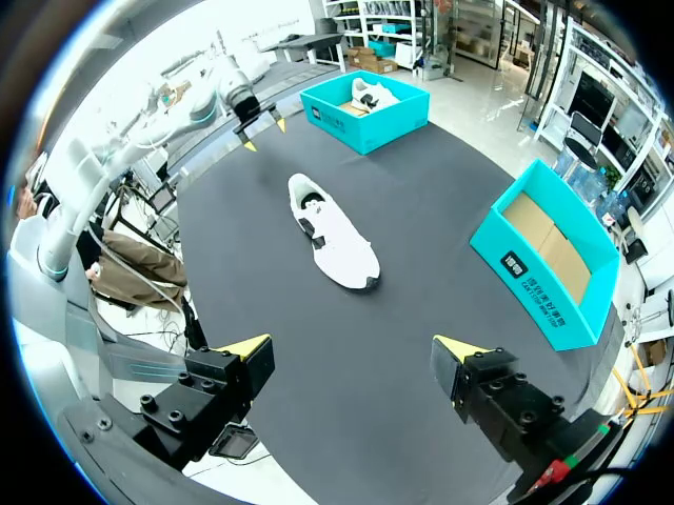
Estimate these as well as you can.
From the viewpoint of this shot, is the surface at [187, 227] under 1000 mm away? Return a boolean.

True

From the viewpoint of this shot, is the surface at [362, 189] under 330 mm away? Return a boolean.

False

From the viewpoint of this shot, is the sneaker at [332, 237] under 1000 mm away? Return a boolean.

True

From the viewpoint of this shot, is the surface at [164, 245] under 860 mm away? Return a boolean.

False

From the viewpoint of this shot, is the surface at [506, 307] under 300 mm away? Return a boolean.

False

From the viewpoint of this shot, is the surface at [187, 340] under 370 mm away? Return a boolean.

False

